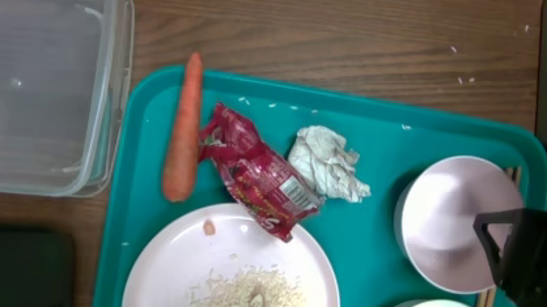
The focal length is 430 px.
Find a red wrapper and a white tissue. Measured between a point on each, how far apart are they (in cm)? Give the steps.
Red wrapper: at (264, 183), depth ~ 37.5 cm
White tissue: at (321, 158), depth ~ 36.4 cm
Offset across the image ~ 5.3 cm
Depth offset = 37.5 - 36.4 = 1.1 cm
Total distance = sqrt(offset across the image**2 + depth offset**2) = sqrt(5.3**2 + 1.1**2) = 5.4 cm
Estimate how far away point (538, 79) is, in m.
0.444
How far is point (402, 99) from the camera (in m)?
0.420
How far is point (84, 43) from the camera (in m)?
0.373
